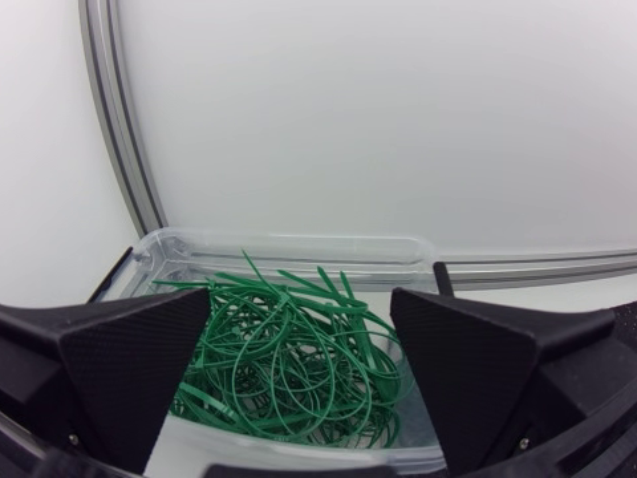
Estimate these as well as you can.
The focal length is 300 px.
Compared with the spot at pixel x=418, y=316, the bin near x=287, y=246 is farther from the lens by 17 cm.
Behind the spot at pixel x=463, y=23, at a greater camera distance, sits the spot at pixel x=534, y=179, by 11 cm.
Of the two, the spot at pixel x=327, y=28 and the spot at pixel x=163, y=213, the farther is the spot at pixel x=163, y=213.
